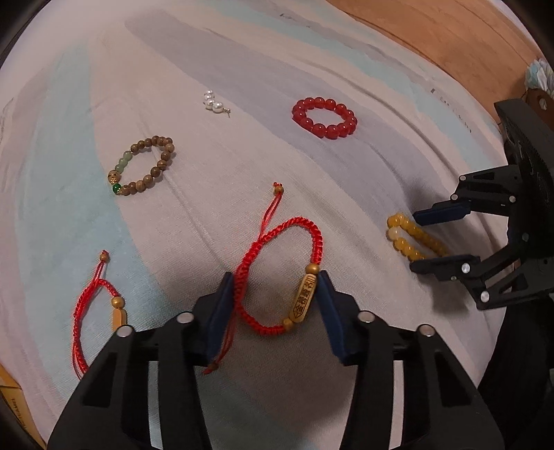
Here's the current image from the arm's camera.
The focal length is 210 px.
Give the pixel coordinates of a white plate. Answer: Not in frame.
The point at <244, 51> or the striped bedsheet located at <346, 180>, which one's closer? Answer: The striped bedsheet located at <346, 180>.
